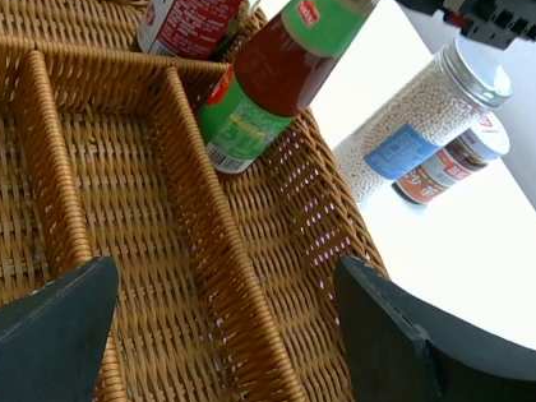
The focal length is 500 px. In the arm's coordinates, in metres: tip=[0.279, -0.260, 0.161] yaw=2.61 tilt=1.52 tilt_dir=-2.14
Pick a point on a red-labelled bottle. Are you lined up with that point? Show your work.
Red-labelled bottle: pixel (272, 81)
Spot straight below the gripper: (87, 388)
Gap right in the image ≈ 0.050 m
Gap up in the image ≈ 0.154 m
Image right, in the arm's axes = (cos(yaw), sin(yaw)) = (cos(2.61), sin(2.61)) = (-0.862, 0.507)
Image up, in the arm's axes = (-sin(yaw), cos(yaw)) = (-0.507, -0.862)
Move = gap right × image right + gap up × image up = 0.050 × (-0.862, 0.507) + 0.154 × (-0.507, -0.862) = (-0.121, -0.107) m
Goal = tip + move = (0.279, -0.260) + (-0.121, -0.107) = (0.158, -0.367) m
Length of the move = √((-0.121)² + (-0.107)²) = 0.162 m
Lined up (within 0.02 m)? 0.162 ≥ 0.02, so no
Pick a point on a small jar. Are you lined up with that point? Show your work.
Small jar: pixel (483, 144)
Spot straight below the gripper: (87, 388)
Gap right in the image ≈ 0.275 m
Gap up in the image ≈ 0.221 m
Image right, in the arm's axes = (cos(yaw), sin(yaw)) = (cos(2.61), sin(2.61)) = (-0.862, 0.507)
Image up, in the arm's axes = (-sin(yaw), cos(yaw)) = (-0.507, -0.862)
Move = gap right × image right + gap up × image up = 0.275 × (-0.862, 0.507) + 0.221 × (-0.507, -0.862) = (-0.349, -0.051) m
Goal = tip + move = (0.279, -0.260) + (-0.349, -0.051) = (-0.070, -0.311) m
Length of the move = √((-0.349)² + (-0.051)²) = 0.353 m
Lined up (within 0.02 m)? 0.353 ≥ 0.02, so no
